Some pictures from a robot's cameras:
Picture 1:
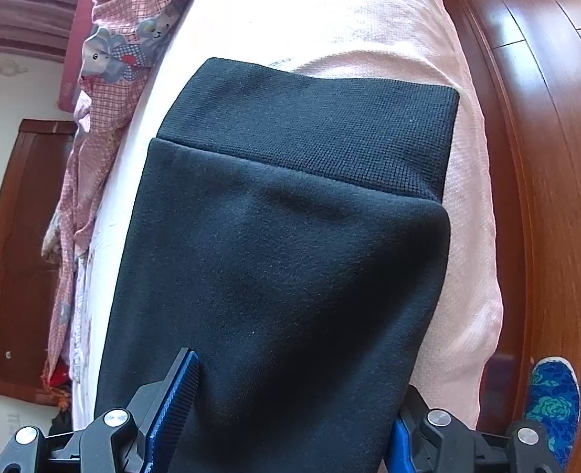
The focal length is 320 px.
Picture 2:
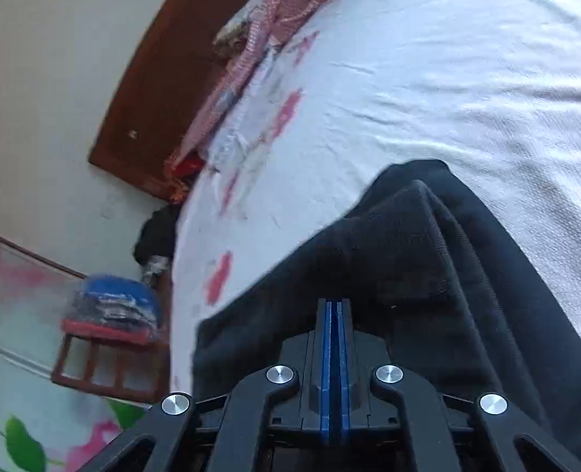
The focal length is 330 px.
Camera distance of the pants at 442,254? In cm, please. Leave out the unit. 12.2
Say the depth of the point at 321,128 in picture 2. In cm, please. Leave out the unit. 37.4
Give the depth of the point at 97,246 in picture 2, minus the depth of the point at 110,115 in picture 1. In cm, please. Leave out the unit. 136.8
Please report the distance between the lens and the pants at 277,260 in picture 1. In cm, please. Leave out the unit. 10.0
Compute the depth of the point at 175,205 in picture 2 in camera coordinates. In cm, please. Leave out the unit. 147.1
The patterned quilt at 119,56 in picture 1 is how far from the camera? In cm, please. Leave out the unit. 43.1
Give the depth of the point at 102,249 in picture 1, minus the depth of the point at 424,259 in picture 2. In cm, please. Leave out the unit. 36.3
